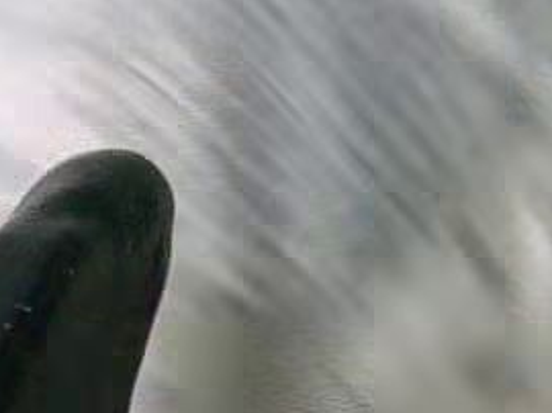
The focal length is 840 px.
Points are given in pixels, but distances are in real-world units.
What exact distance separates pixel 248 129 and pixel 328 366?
4.4cm

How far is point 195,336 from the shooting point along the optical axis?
0.125m

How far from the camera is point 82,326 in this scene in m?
0.077

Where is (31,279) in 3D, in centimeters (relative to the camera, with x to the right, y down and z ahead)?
(-2.0, 0.6, 7.3)

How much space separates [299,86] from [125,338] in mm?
73

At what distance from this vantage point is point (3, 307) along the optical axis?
0.229 ft

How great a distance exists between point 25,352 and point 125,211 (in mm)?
25

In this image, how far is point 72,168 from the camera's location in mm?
95

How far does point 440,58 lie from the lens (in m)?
0.154

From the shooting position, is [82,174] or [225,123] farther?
[225,123]

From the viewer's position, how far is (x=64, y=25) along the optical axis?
0.156m

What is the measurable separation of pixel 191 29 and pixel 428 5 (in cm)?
4.7

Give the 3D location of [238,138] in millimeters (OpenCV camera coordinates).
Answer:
(-6, -12, 143)

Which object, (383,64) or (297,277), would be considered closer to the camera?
(297,277)

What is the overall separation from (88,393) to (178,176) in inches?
2.50

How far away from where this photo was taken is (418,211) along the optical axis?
0.448 feet

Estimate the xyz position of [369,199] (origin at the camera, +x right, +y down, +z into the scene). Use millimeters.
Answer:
(16, -1, 137)

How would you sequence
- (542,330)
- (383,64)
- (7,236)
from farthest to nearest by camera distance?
1. (383,64)
2. (542,330)
3. (7,236)

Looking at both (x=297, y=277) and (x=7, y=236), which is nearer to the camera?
(x=7, y=236)

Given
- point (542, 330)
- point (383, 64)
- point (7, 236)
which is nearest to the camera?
point (7, 236)

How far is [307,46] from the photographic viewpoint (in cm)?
15.5

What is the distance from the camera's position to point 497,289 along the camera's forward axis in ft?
0.424

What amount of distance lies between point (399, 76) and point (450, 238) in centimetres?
3.5
